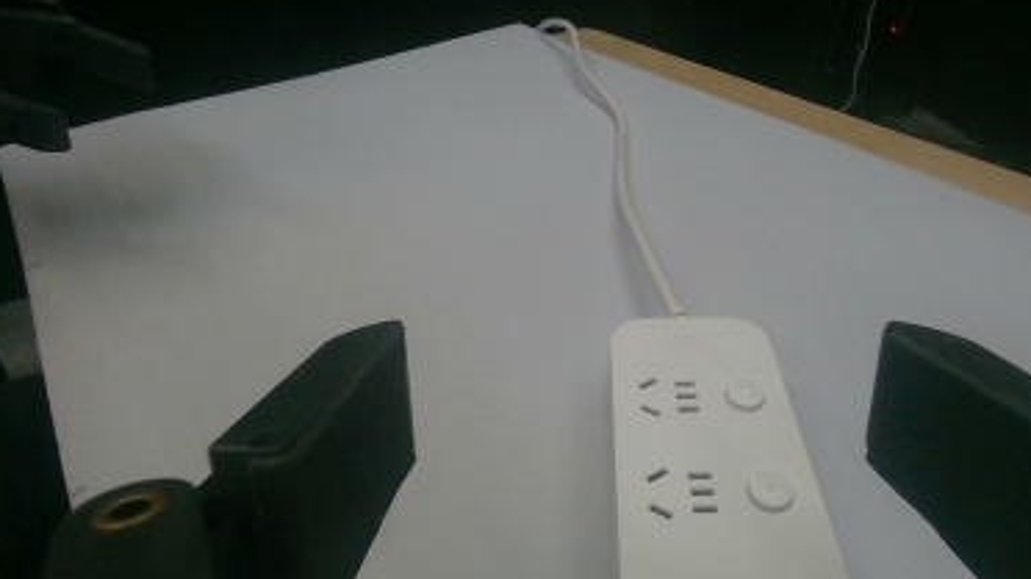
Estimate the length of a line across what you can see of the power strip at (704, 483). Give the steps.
True size ≈ 6.6 cm
Edge pixels: (618, 487), (817, 480)
Apparent size = √((817 - 618)² + (487 - 480)²) = 199 px
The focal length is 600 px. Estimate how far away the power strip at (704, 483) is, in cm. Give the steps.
Distance from the camera = focal length × true size / apparent size = 600 × 6.6 / 199 = 19.9 cm
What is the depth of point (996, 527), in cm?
7.4
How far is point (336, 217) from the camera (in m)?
0.38
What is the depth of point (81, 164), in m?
0.43
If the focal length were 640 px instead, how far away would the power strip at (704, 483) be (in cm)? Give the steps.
Distance from the camera = focal length × true size / apparent size = 640 × 6.6 / 199 = 21.2 cm
